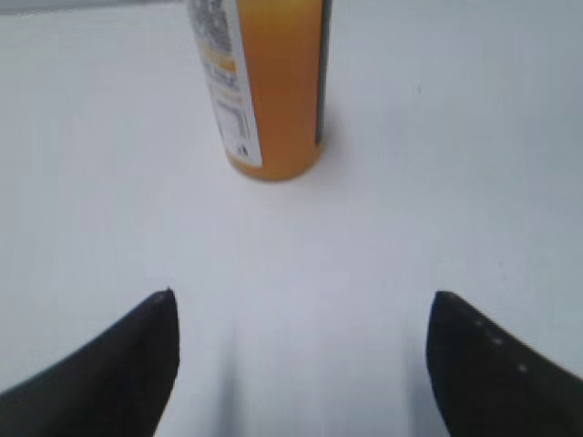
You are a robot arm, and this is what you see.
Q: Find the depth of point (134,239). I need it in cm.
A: around 21.4 centimetres
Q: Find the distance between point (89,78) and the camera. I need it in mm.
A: around 259 millimetres
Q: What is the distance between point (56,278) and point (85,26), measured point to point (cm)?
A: around 16.2 centimetres
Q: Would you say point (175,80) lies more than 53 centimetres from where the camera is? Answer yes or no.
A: no
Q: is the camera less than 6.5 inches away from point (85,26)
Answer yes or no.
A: no
